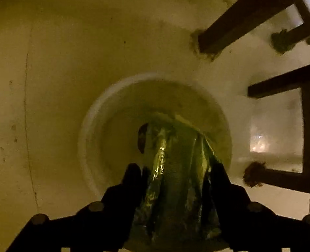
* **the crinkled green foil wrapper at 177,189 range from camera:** 0.102 m
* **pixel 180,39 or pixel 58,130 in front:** pixel 58,130
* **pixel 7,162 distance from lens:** 0.324 m
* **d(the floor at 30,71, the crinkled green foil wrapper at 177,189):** 0.387 m
